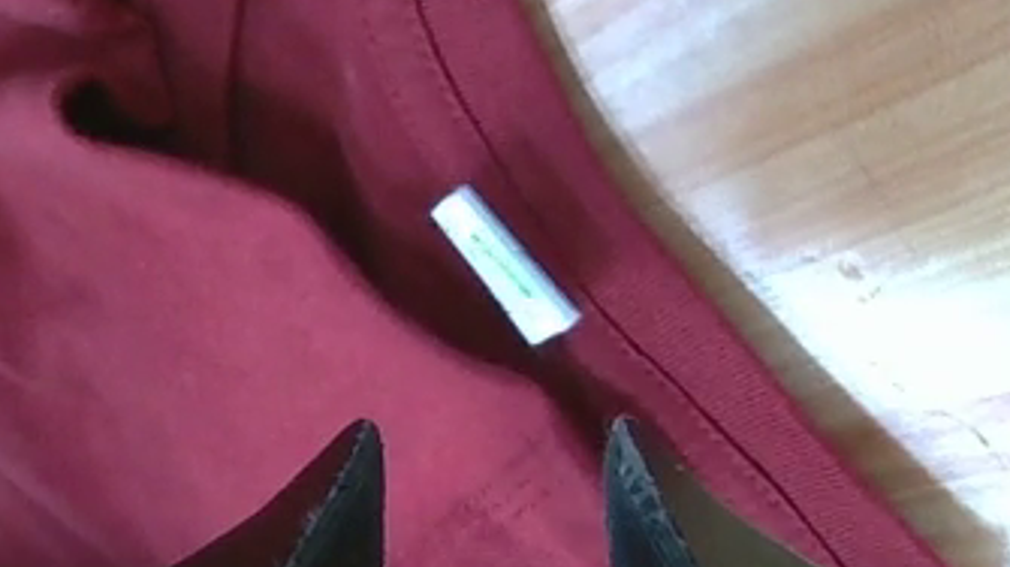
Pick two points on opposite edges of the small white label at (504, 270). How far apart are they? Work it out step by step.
Real size ≈ 2.6 cm
Edges: (445, 201), (559, 334)
Size in the image = √((559 − 445)² + (334 − 201)²) = 175 px
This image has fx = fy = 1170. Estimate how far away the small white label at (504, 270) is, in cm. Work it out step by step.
Depth = focal length × real size / size in the image = 1170 × 2.6 / 175 = 17.4 cm
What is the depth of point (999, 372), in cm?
15.7
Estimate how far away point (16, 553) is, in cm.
27.9
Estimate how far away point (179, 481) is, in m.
0.24
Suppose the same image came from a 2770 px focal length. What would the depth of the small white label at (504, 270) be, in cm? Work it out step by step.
Depth = focal length × real size / size in the image = 2770 × 2.6 / 175 = 41.2 cm
